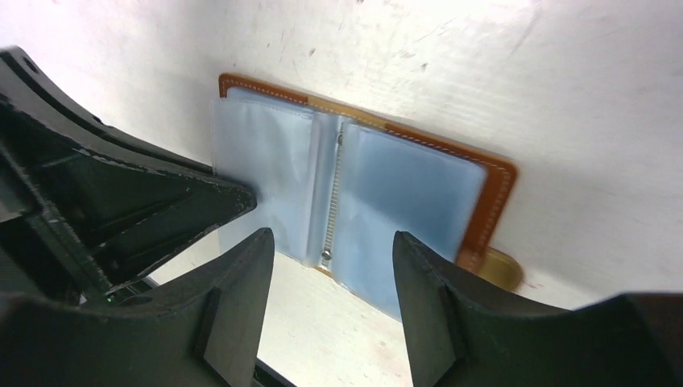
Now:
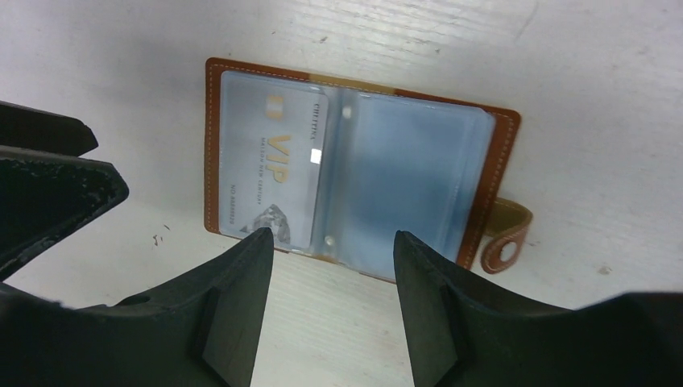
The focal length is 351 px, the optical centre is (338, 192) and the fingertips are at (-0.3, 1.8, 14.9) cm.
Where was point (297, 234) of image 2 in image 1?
[294, 245]
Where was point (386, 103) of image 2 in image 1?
[382, 140]
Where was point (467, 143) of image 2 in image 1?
[458, 193]
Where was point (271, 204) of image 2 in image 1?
[272, 214]
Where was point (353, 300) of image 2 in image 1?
[351, 309]
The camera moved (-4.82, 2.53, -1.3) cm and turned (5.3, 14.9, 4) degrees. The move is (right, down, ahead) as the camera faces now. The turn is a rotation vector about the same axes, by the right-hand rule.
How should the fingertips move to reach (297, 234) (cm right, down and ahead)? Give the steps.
Same point in image 1: (294, 245)
Lens distortion: small
Without the rotation = (294, 245) rotated by (-5.3, -14.9, -4) degrees = (199, 291)
Shift in x = 199 − 297 = -98 px
Pixels from centre = 199 − 338 = -139 px
Depth = (focal length × move right − pixels from centre × move ahead) ÷ shift = (351 × (-4.82) − (-139) × (-1.3)) ÷ (-98) = (-1691.82 − 180.7) ÷ (-98) = -1872.52 ÷ (-98) = 19.1 cm
Right of the camera = (x − centre x) × depth ÷ focal length = (297 − 338) × 19.1 ÷ 351 = -2.2 cm
Down from the camera = (y − centre y) × depth ÷ focal length = (234 − 192) × 19.1 ÷ 351 = 2.3 cm
Offset = (right, down, depth) − fingertips = (-2.2, 2.3, 19.1) − (-0.3, 1.8, 14.9) = (-1.9, 0.5, 4.2) cm
Between the fingers? no
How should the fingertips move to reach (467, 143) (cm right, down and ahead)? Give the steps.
Same point in image 1: (458, 193)
Lens distortion: small
Without the rotation = (458, 193) rotated by (-5.3, -14.9, -4) degrees = (364, 220)
Shift in x = 364 − 467 = -103 px
Pixels from centre = 364 − 338 = 26 px
Depth = (focal length × move right − pixels from centre × move ahead) ÷ shift = (351 × (-4.82) − 26 × (-1.3)) ÷ (-103) = (-1691.82 − (-33.8)) ÷ (-103) = -1658.02 ÷ (-103) = 16.1 cm
Right of the camera = (x − centre x) × depth ÷ focal length = (467 − 338) × 16.1 ÷ 351 = 5.9 cm
Down from the camera = (y − centre y) × depth ÷ focal length = (143 − 192) × 16.1 ÷ 351 = -2.2 cm
Offset = (right, down, depth) − fingertips = (5.9, -2.2, 16.1) − (-0.3, 1.8, 14.9) = (6.2, -4.0, 1.2) cm
Between the fingers? no
